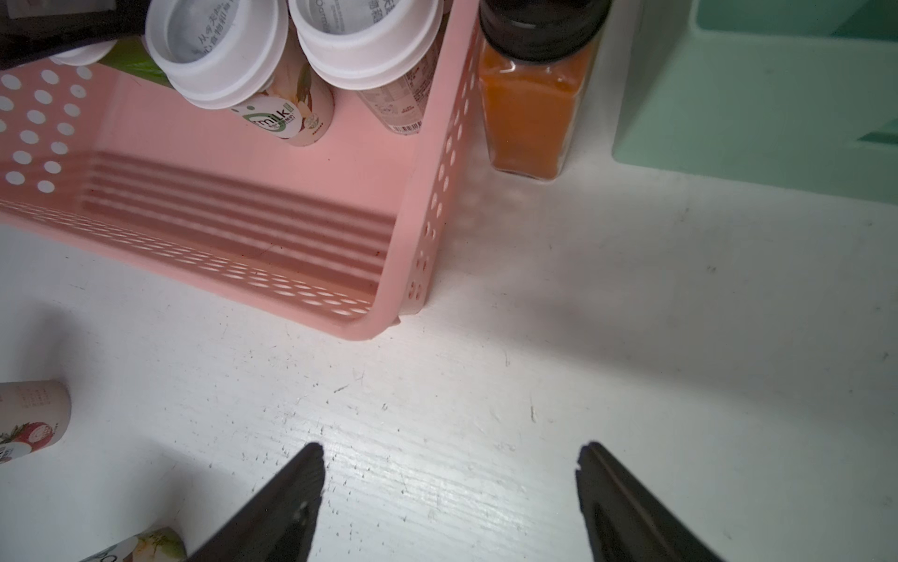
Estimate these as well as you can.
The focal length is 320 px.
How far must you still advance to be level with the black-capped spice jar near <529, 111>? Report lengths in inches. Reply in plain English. To be level with the black-capped spice jar near <529, 111>, the gripper must still advance 3 inches.
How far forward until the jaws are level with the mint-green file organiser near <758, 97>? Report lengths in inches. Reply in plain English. Along the gripper's pointing direction, the mint-green file organiser near <758, 97> lies ahead of the fingertips by 3 inches.
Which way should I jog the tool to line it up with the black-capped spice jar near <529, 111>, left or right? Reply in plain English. Relative to my fingers, the black-capped spice jar near <529, 111> is on my right.
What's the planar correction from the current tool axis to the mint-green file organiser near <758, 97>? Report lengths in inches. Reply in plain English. In the tool frame, pointing the fingers straight at the mint-green file organiser near <758, 97> calls for a shift of 5 inches right and 4 inches up.
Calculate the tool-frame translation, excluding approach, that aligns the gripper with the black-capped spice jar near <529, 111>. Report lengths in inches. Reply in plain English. Aligning the claw with the black-capped spice jar near <529, 111> in gripper coordinates takes 1 inch right and 3 inches up.
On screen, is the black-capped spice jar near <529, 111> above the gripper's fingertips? Yes.
